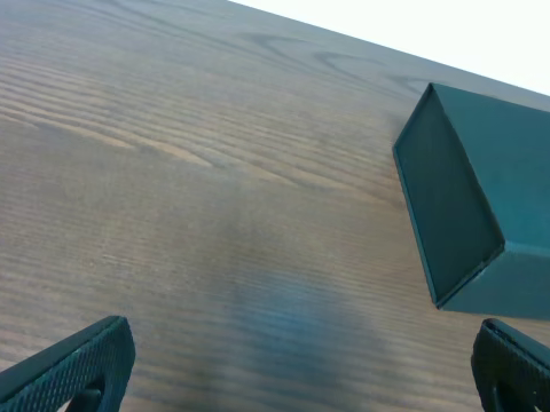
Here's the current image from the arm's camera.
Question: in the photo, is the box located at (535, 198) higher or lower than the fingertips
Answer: In the photo, the box located at (535, 198) appears higher than the fingertips.

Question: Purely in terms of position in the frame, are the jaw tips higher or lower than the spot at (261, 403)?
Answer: In the frame, the jaw tips appear higher than the spot at (261, 403).

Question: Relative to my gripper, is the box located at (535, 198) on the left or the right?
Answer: It's right for the box located at (535, 198).

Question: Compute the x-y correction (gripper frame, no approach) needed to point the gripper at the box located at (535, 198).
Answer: Move 6.4 in to the right and 1.4 in down.

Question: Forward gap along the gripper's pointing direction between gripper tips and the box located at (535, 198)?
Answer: Something like 6.3 in.

